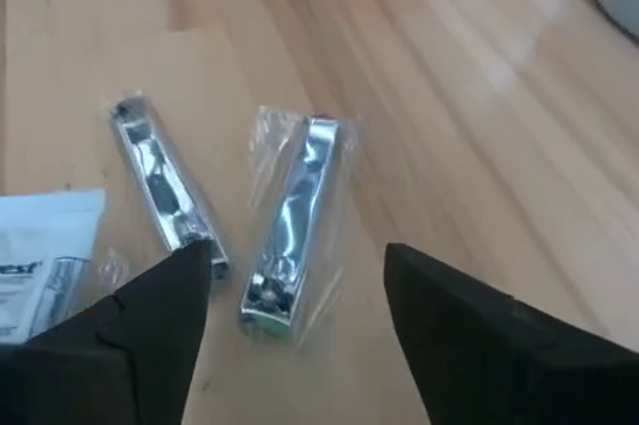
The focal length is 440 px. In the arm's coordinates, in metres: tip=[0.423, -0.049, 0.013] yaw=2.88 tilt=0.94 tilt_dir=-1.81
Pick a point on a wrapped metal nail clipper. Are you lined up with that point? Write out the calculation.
Wrapped metal nail clipper: at (286, 230)
Where the gripper would land if lowered vertically: (305, 281)
Gap right in the image ≈ -0.005 m
Gap up in the image ≈ 0.015 m
Image right, in the arm's axes = (cos(yaw), sin(yaw)) = (cos(2.88), sin(2.88)) = (-0.966, 0.259)
Image up, in the arm's axes = (-sin(yaw), cos(yaw)) = (-0.259, -0.966)
Move = gap right × image right + gap up × image up = -0.005 × (-0.966, 0.259) + 0.015 × (-0.259, -0.966) = (0.001, -0.016) m
New position = tip + move = (0.423, -0.049) + (0.001, -0.016) = (0.424, -0.065) m
Length of the move = √(0.001² + (-0.016)²) = 0.016 m
Lined up (within 0.02 m)? 0.016 < 0.02, so yes
